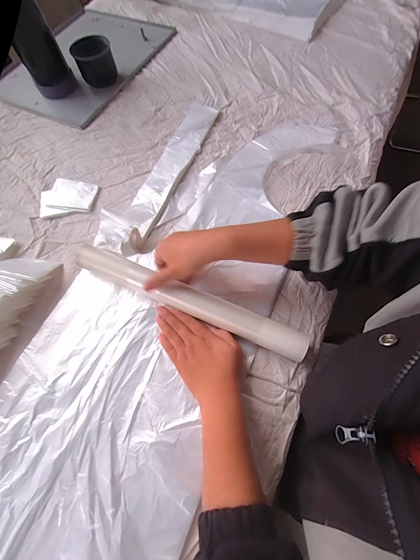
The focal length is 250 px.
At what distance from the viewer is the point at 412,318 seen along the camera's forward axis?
0.596 ft

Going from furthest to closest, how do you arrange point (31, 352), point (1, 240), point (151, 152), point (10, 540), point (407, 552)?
point (151, 152)
point (1, 240)
point (31, 352)
point (10, 540)
point (407, 552)

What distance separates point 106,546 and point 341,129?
0.75m

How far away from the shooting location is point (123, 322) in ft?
1.27

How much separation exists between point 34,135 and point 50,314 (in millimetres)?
449

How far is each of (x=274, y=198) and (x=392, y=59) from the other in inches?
19.68

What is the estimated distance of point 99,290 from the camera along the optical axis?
1.345 feet

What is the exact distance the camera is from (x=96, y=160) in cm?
53.4

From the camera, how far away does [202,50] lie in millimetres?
658

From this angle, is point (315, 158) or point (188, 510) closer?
point (188, 510)

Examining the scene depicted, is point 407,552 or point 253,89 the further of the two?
point 253,89

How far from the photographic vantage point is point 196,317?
36.8cm

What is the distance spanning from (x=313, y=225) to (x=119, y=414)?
0.34 m

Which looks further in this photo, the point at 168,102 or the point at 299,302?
the point at 168,102

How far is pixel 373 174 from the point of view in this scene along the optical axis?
48.4cm

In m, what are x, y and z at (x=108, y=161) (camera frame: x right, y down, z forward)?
(-0.212, -0.248, 0.531)

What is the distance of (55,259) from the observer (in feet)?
1.45

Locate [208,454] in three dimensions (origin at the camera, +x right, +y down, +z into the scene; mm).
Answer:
(-2, 181, 264)

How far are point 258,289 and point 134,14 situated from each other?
91.8 centimetres

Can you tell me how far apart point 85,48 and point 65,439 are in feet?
2.61

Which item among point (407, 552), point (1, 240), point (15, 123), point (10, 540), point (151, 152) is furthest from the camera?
point (15, 123)

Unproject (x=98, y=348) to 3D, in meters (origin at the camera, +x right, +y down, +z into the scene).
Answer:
(-0.163, 0.100, 0.372)

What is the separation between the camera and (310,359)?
1.180 ft
